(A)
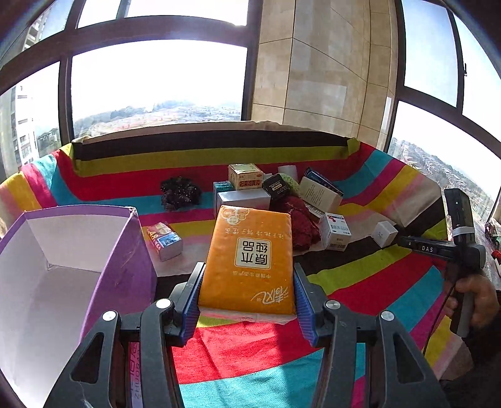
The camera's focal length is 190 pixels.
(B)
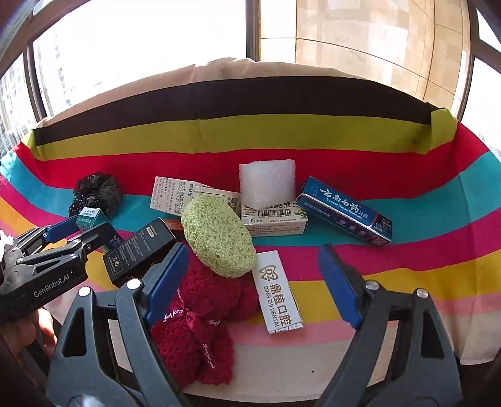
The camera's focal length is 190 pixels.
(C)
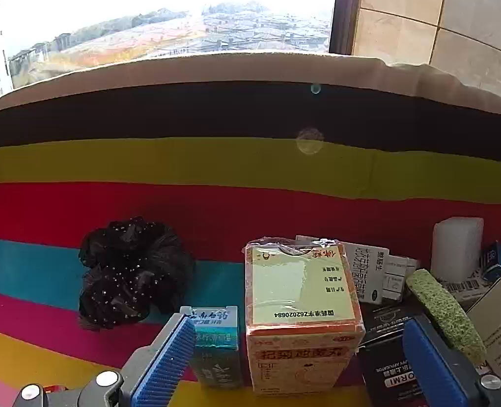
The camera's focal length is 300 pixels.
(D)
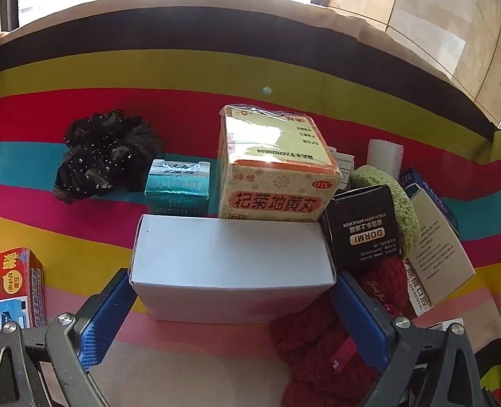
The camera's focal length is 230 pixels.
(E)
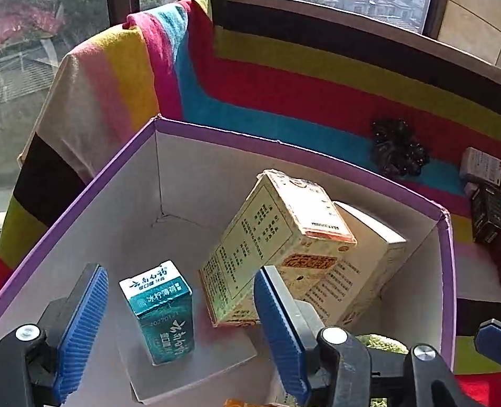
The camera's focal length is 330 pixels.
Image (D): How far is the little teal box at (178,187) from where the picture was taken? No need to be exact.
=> Estimated at 116 mm.
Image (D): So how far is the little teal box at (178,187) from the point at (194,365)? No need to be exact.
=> My estimate is 110 mm.
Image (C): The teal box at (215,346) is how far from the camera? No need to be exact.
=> Depth: 132 mm.
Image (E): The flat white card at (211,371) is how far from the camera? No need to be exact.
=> Depth: 210 mm.
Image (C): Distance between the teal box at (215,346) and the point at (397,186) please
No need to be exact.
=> That's roughly 172 mm.
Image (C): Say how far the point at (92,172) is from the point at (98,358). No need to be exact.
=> Around 155 mm, point to point.
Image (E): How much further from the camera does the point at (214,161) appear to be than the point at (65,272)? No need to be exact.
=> Close to 68 mm.
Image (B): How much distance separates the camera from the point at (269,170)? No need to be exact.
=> The camera is 207 mm from the point at (269,170).
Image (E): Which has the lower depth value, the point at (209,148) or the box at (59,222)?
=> Pretty sure it's the box at (59,222).
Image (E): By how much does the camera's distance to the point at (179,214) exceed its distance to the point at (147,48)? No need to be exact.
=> It's 60 mm farther away.
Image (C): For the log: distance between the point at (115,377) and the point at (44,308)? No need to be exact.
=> About 211 mm apart.
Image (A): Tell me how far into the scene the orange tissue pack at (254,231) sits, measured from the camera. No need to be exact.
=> Depth: 118 mm.
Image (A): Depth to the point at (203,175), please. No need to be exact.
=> I'd say 444 mm.
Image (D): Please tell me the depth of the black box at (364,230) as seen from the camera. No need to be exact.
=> The depth is 113 mm.
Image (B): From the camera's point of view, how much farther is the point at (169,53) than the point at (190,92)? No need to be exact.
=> Roughly 190 mm.
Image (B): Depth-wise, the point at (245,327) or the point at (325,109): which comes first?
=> That would be the point at (245,327).
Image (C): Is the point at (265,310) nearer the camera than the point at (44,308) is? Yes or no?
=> yes
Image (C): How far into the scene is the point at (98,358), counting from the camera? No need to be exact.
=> It's roughly 185 mm from the lens.
